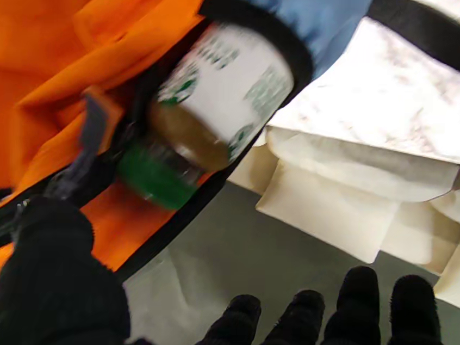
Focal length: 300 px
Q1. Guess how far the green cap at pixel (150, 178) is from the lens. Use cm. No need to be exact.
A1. 14 cm

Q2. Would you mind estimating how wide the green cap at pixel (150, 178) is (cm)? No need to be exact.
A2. 2 cm

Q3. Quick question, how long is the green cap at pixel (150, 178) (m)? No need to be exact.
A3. 0.04 m

